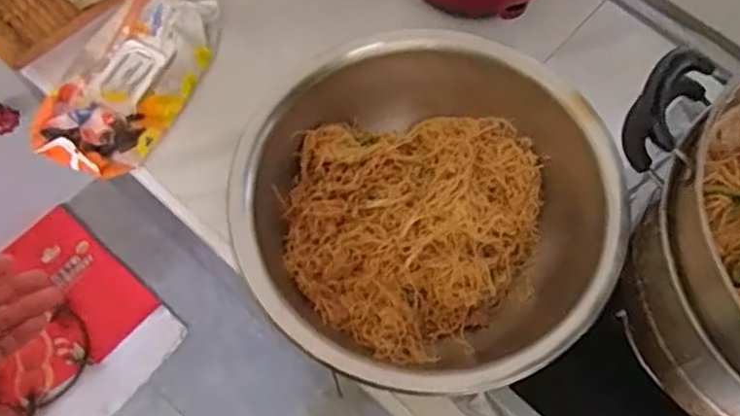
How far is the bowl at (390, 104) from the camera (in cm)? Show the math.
Edge pixels: (226, 213), (628, 213)
Actual size ≈ 41.1 cm
Size in the image = 628 − 226 = 402 px
Focal length ≈ 680 px
Depth = focal length × actual size ÷ size in the image = 680 × 41.1 ÷ 402 = 69.5 cm
